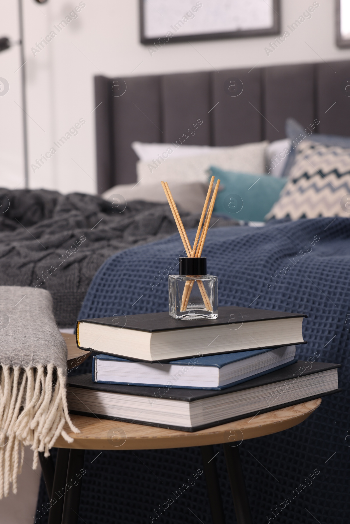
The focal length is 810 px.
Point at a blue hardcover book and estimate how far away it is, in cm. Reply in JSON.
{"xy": [193, 369], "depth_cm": 80.9}
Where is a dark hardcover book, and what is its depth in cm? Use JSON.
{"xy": [201, 401], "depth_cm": 78.7}
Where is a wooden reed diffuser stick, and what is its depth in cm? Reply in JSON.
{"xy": [198, 239], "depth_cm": 90.7}
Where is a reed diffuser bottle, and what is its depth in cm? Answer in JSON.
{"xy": [193, 268], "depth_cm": 88.2}
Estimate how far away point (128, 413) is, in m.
0.81
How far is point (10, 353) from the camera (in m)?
0.80
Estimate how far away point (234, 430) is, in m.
0.77
